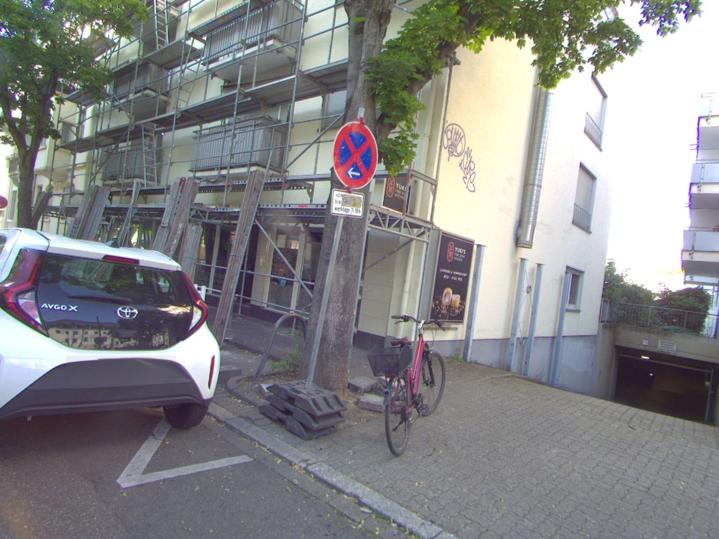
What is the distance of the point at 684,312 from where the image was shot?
19556 mm

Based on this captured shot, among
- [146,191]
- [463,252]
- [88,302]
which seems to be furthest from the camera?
[146,191]

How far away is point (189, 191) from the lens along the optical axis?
9734 millimetres

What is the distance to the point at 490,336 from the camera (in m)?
9.94

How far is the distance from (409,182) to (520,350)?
19.1ft

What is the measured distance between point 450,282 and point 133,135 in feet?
43.6

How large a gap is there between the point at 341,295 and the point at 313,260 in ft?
26.3

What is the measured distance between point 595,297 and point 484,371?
10557mm

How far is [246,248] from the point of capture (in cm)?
786

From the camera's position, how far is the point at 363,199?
435 cm

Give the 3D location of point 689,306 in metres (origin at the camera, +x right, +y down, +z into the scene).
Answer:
(15.21, 1.63, 19.47)

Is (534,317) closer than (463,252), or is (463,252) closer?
(463,252)

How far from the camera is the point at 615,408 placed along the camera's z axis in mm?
19462

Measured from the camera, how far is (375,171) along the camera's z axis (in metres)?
4.41

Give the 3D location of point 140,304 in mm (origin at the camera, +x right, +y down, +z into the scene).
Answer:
(-1662, 262, 3502)

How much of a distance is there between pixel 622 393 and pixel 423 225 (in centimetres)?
2314

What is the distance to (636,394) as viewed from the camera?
24050 mm

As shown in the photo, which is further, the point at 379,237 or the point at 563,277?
the point at 563,277

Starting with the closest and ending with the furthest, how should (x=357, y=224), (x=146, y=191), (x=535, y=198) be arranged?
(x=357, y=224)
(x=535, y=198)
(x=146, y=191)

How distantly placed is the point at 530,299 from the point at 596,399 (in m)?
8.38

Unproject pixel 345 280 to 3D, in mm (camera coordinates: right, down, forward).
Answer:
(-150, 129, 5151)

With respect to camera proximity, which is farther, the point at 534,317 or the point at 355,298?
the point at 534,317

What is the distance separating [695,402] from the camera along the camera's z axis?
23.8 meters
